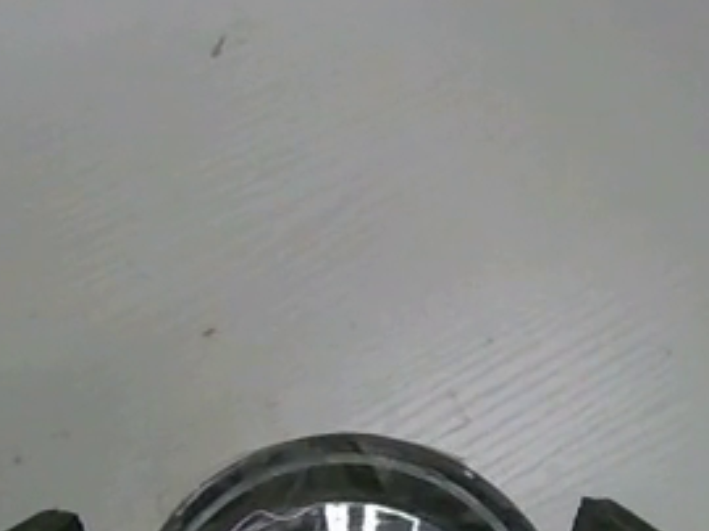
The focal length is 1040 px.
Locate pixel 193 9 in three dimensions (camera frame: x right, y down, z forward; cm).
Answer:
(-5.0, -7.8, 32.9)

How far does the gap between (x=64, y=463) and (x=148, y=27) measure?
0.447 feet

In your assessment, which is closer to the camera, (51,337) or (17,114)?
(51,337)

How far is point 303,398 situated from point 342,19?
4.77 inches

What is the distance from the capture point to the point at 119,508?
26.8 centimetres

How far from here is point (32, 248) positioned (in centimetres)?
29.6

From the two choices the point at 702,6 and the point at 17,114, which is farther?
the point at 702,6

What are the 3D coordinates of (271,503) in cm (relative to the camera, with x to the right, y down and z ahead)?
(-1.1, 3.3, 14.0)

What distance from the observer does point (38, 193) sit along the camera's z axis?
303 mm

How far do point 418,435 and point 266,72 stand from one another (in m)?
0.120

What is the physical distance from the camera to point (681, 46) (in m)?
0.330

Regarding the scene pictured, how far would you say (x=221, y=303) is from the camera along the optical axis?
292 mm

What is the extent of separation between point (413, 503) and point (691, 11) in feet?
0.804

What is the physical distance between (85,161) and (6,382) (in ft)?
0.227

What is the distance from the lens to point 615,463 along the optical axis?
10.91 inches

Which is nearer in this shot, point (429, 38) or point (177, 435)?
point (177, 435)

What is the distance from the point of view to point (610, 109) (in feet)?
1.050

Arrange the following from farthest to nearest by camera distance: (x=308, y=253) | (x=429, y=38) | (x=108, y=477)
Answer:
(x=429, y=38), (x=308, y=253), (x=108, y=477)

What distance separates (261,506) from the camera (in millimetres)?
140

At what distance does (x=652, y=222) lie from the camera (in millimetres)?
306

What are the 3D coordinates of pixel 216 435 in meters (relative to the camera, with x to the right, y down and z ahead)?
(-0.037, 0.046, 0.277)

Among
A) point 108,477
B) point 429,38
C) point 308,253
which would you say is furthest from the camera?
point 429,38

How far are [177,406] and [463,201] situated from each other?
102 millimetres
